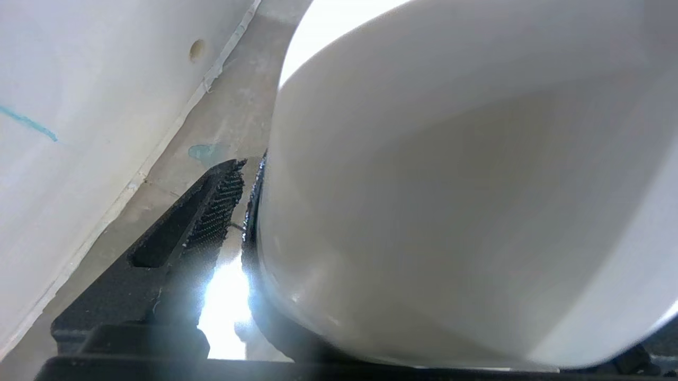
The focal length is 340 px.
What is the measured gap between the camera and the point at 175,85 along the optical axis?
0.24 metres

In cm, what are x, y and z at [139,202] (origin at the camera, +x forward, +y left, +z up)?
(24.0, 14.3, -0.8)

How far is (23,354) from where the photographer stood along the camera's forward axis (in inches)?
7.93

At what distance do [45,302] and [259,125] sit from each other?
0.18 metres

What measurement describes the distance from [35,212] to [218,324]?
121 mm

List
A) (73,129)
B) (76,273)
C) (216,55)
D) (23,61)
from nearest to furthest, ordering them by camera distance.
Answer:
1. (23,61)
2. (73,129)
3. (76,273)
4. (216,55)

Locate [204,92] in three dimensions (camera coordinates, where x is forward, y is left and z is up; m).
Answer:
(0.273, 0.110, 0.079)

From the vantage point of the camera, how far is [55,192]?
18.1 centimetres

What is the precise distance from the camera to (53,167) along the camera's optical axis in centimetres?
17.3

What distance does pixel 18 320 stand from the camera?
0.659ft

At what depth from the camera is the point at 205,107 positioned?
27.1cm

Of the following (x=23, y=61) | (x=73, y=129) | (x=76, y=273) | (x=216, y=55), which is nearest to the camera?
(x=23, y=61)

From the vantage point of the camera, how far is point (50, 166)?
17.1 centimetres

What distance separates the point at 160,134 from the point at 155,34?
72 mm

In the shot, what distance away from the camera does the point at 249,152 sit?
26.8 cm

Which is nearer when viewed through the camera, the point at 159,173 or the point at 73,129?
the point at 73,129

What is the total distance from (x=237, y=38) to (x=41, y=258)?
21.4 cm

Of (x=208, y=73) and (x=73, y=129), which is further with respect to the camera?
(x=208, y=73)

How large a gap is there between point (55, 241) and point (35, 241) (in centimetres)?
1.4

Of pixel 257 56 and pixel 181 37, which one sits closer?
pixel 181 37

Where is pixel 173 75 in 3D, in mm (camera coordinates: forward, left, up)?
(232, 115, 79)

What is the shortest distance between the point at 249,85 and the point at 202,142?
63 millimetres

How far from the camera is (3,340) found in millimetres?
197
